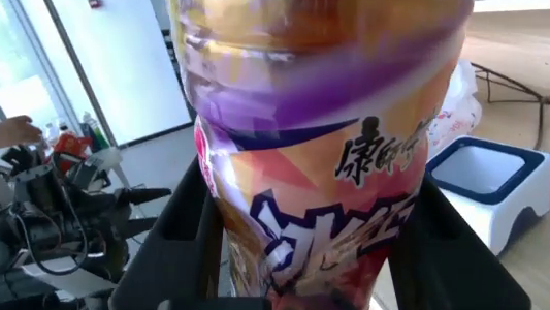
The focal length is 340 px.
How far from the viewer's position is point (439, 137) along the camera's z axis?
50.3 centimetres

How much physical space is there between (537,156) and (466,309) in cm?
36.0

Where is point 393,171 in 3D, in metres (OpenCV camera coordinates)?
(0.028, 0.004, 0.080)

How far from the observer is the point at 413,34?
0.062 metres

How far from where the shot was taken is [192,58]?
2.71 inches

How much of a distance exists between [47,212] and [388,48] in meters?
0.608

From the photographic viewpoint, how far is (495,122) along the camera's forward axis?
57.5 centimetres

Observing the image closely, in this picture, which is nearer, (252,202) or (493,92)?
(252,202)

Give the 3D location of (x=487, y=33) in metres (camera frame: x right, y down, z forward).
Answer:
(0.456, -0.260, 0.715)

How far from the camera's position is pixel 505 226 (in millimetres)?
316

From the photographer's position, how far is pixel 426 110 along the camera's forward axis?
0.246 ft

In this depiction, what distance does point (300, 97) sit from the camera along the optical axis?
2.58 inches

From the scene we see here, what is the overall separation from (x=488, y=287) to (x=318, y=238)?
38mm

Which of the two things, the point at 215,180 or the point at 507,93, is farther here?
the point at 507,93

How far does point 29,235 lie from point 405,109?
629 millimetres

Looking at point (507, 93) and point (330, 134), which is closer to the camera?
point (330, 134)

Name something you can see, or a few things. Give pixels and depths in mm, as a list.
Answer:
- bottle (318, 130): 70 mm
- scanner (488, 188): 326 mm

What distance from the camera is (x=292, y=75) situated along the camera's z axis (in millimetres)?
63
